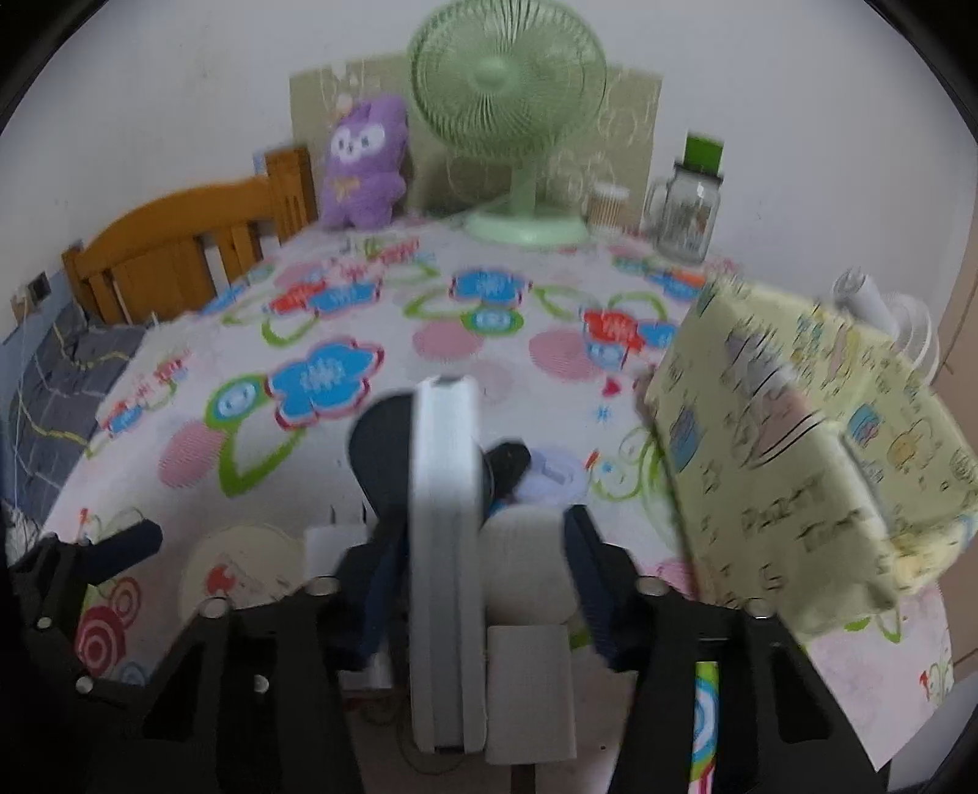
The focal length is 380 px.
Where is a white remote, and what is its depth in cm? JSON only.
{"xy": [445, 550], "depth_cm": 10.2}
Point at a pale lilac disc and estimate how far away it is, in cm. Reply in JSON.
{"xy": [554, 477], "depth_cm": 17.4}
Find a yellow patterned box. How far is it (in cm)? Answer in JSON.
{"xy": [795, 446], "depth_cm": 8.6}
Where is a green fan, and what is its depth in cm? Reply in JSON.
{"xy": [508, 116], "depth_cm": 28.7}
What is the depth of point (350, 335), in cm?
27.5
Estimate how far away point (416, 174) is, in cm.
50.7
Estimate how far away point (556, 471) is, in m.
0.18
